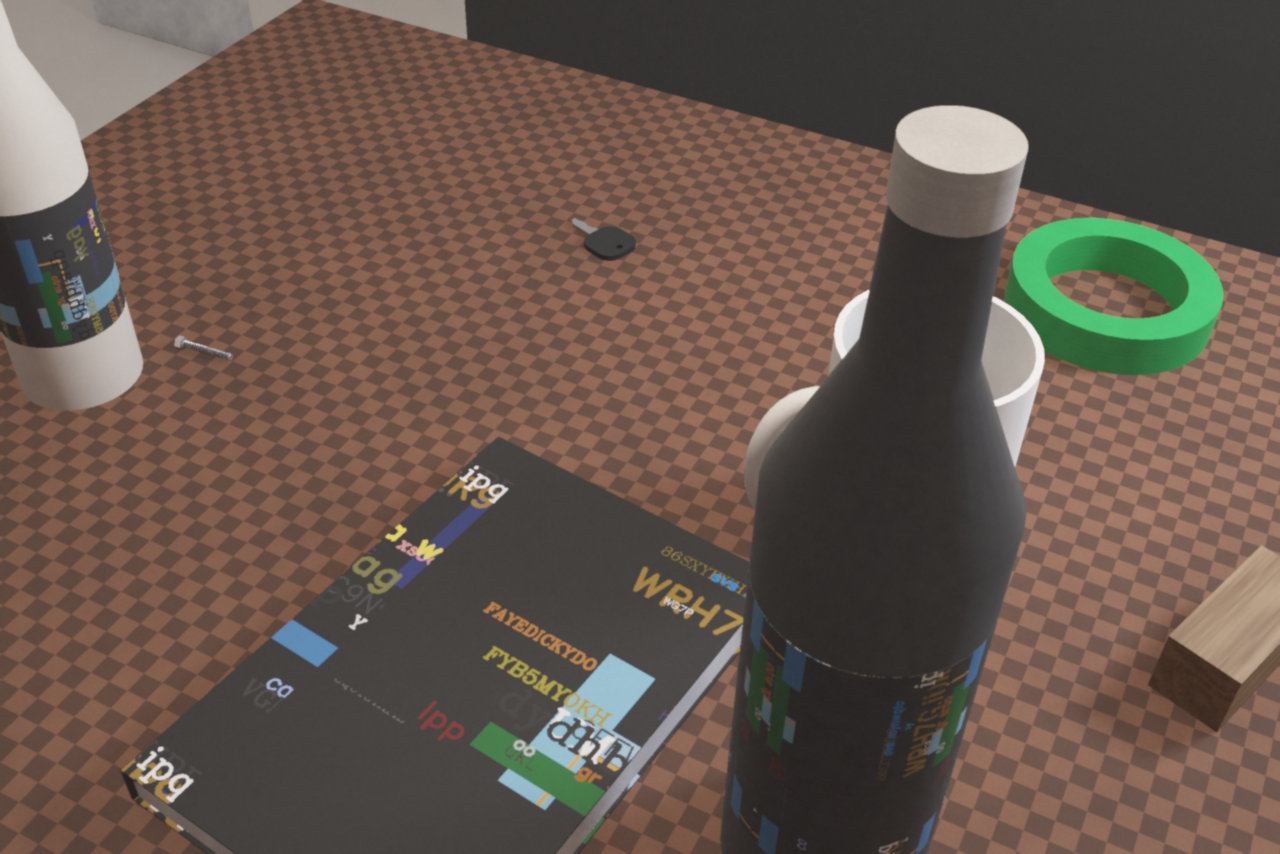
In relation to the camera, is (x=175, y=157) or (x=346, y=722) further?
(x=175, y=157)

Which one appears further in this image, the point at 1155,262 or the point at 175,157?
the point at 175,157

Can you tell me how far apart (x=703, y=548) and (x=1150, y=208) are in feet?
2.076

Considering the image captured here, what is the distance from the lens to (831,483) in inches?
14.48

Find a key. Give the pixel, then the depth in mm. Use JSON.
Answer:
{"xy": [606, 241], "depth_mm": 804}

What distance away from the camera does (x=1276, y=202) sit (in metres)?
1.023

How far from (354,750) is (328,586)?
0.085 metres

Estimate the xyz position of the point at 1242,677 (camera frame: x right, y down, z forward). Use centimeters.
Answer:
(23.5, 9.8, 54.3)

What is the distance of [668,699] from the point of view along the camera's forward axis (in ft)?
1.789

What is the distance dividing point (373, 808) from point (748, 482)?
0.200 metres

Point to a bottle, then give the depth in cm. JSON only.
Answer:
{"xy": [884, 529], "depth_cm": 36.4}

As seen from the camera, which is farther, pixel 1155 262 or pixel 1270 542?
pixel 1155 262

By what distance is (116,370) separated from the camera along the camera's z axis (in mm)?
693

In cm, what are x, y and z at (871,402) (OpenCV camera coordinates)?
(5.9, -0.6, 35.7)

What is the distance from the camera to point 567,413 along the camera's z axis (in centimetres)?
69.8

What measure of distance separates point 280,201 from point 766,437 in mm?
403

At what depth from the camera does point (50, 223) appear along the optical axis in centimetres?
62.6

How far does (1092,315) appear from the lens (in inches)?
28.62

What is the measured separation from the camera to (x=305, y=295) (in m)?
0.766
